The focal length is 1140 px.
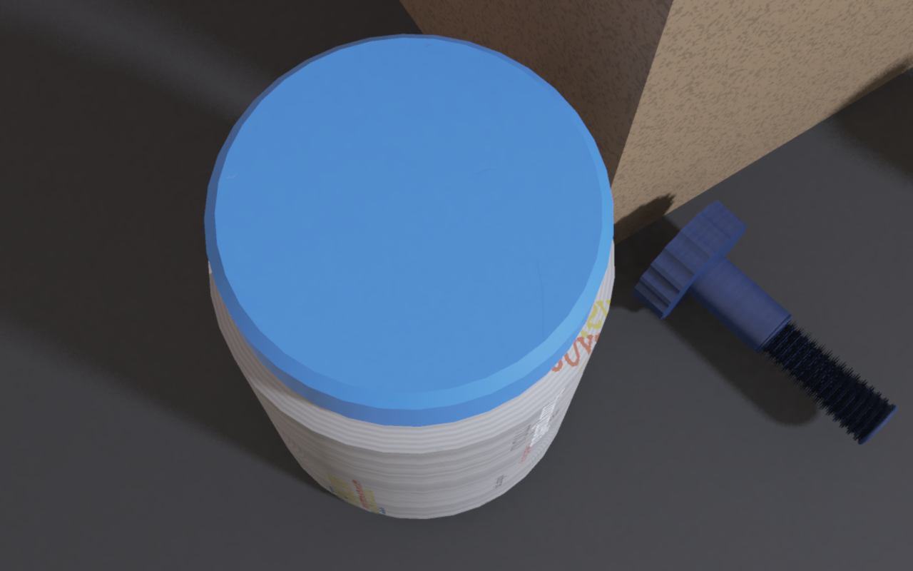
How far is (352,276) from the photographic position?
17.1 cm

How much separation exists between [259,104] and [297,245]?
0.082ft

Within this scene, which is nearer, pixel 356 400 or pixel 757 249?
pixel 356 400

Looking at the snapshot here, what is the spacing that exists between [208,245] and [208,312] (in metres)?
0.098

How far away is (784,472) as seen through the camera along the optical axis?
25.7 centimetres

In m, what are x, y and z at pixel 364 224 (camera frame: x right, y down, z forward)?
(-0.014, -0.009, 0.174)

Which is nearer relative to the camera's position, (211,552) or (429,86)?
(429,86)

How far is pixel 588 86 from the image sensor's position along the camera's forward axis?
218mm

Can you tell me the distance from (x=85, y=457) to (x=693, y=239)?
0.473 feet

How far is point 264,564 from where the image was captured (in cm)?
24.9

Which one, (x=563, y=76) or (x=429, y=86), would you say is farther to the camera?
(x=563, y=76)

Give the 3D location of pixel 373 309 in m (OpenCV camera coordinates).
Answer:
(-0.012, 0.004, 0.169)

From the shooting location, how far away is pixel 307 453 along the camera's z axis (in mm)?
213

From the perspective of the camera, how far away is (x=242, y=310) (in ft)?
0.555

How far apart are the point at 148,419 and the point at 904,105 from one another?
20.3 centimetres

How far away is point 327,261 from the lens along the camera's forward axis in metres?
0.172

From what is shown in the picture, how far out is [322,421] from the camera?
0.182 metres
